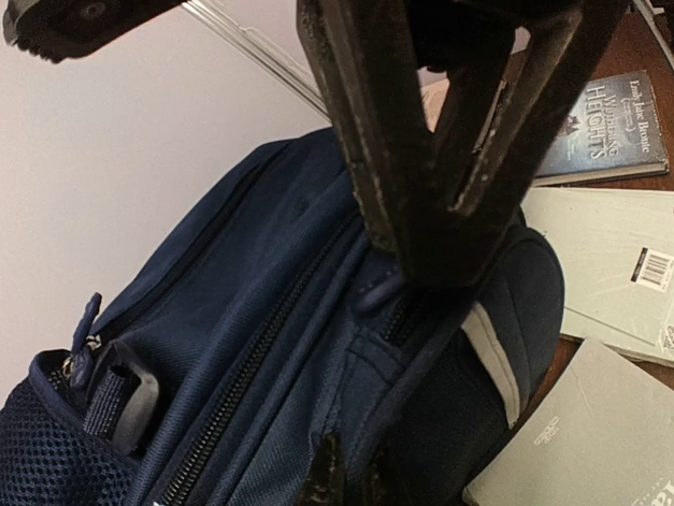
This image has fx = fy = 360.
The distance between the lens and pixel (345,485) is 7 centimeters.
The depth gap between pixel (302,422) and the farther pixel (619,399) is 9 centimeters.
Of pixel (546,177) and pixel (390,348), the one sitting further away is pixel (546,177).
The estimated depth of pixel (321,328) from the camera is 10 centimeters.
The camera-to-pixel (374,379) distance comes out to 8 centimeters.
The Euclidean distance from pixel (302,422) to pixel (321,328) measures 3 centimeters.
